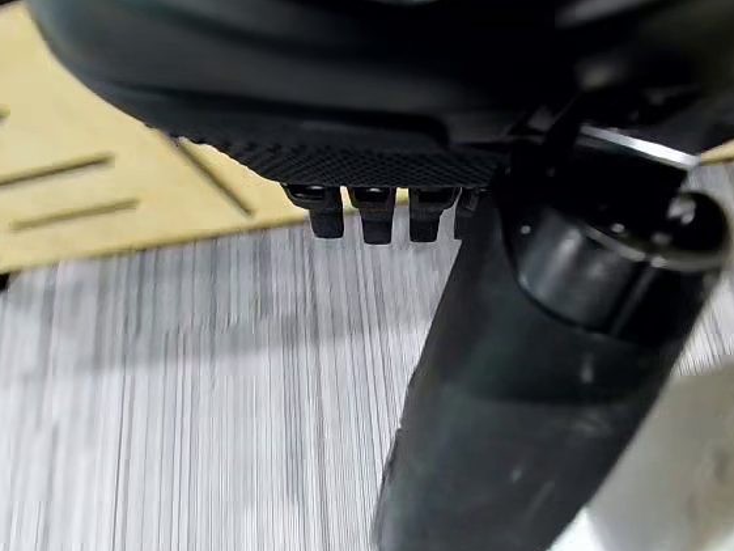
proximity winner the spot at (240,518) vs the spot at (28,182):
The spot at (28,182)
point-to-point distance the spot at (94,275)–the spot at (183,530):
18.8 in
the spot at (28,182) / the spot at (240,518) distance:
20.3 in
